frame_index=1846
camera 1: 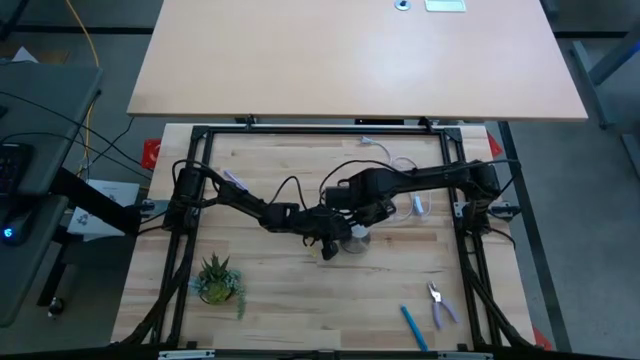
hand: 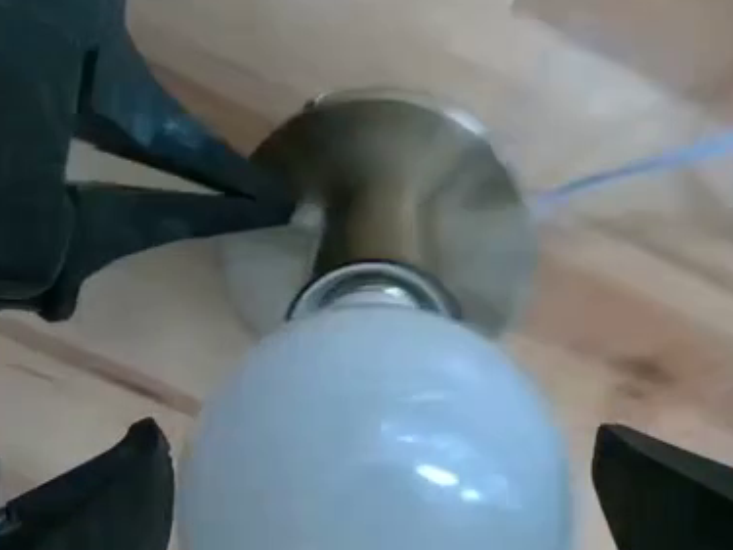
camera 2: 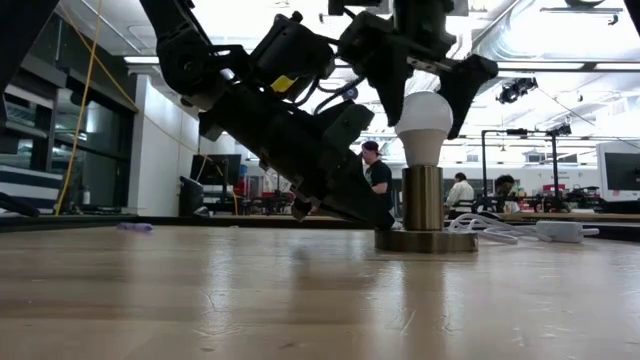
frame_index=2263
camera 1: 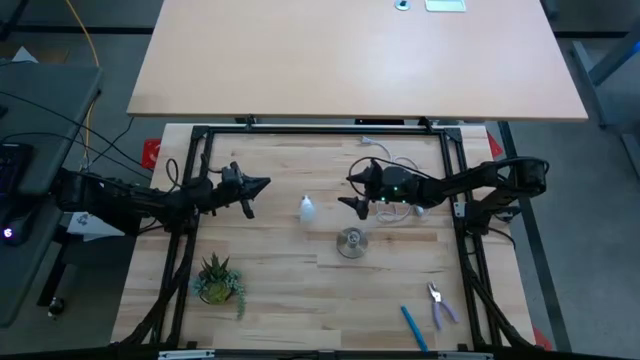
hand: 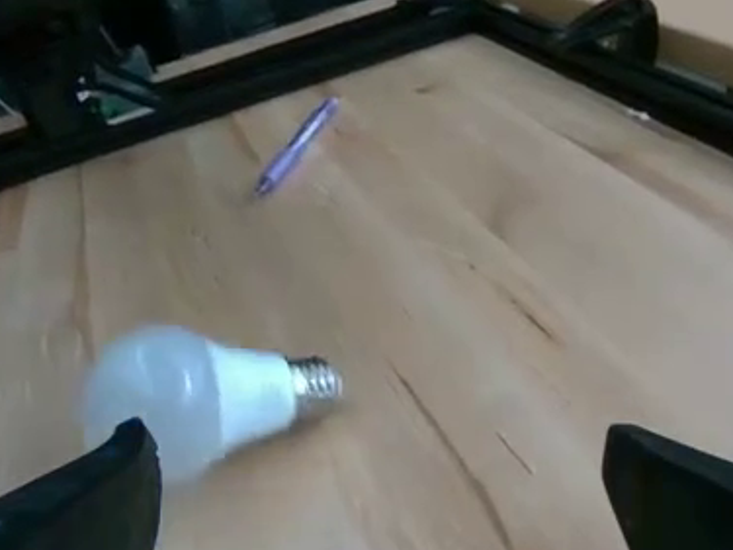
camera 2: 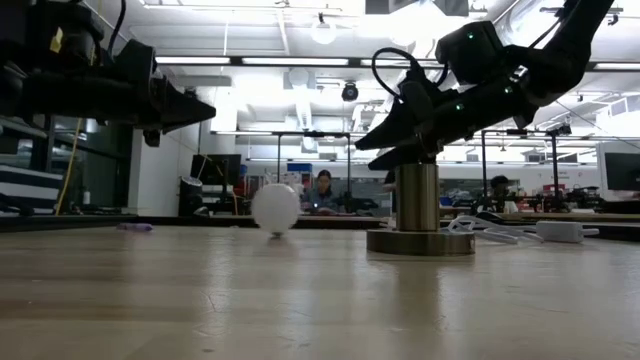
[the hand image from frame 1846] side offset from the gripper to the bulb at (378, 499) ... left: 4 millimetres
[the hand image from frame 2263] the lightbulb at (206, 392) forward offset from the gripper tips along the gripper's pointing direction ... 104 millimetres
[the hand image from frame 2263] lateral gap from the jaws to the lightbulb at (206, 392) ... left: 52 millimetres
